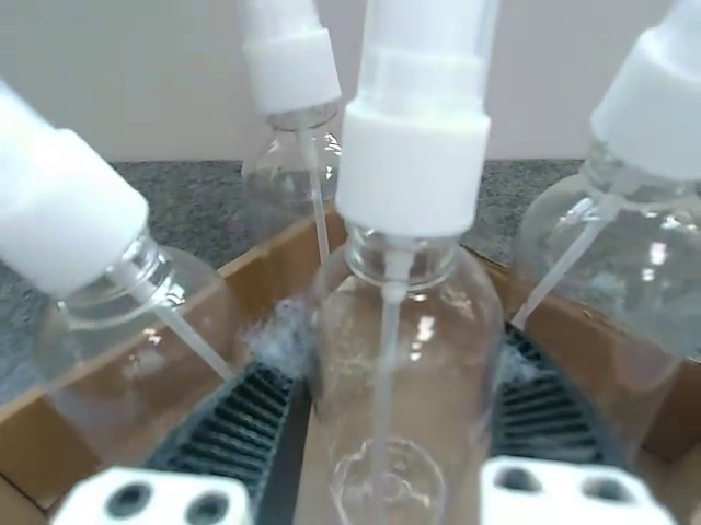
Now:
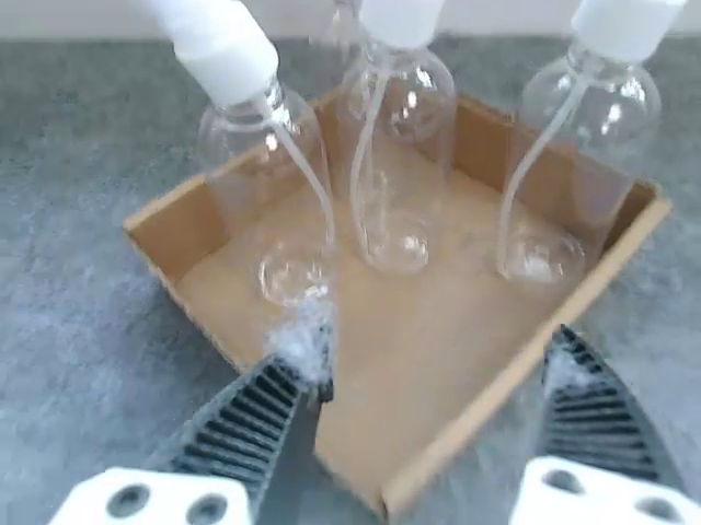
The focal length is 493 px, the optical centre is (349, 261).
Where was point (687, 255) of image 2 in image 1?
out of view
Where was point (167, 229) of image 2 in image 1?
[35, 426]
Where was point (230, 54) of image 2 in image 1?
[47, 215]
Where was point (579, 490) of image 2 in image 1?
on the gripper
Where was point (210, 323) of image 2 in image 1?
out of view
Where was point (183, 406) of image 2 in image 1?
out of view
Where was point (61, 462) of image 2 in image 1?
out of view
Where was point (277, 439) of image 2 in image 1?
on the gripper
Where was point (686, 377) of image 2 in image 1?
out of view
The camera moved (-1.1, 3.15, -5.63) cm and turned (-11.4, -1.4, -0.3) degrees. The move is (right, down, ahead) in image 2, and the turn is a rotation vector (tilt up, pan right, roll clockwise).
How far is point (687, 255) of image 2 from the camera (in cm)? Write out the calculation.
Same point in image 1: out of view, so can't triangulate
Depth by eye ≈ 21.4 cm
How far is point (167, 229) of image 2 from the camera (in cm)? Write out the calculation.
Same point in image 1: (35, 426)
Lens distortion: small
Corrected for the turn = (35, 426) rotated by (11.4, 1.4, 0.3) degrees = (64, 319)
Shift in x = 64 - 167 = -103 px
Pixels from centre = 64 - 349 = -285 px
Depth = (focal length × move right - pixels from centre × move ahead) / shift = (493 × (-1.1) - (-285) × (-5.63)) / (-103) = (-542.3 - 1604.55) / (-103) = -2146.85 / (-103) = 20.8 cm
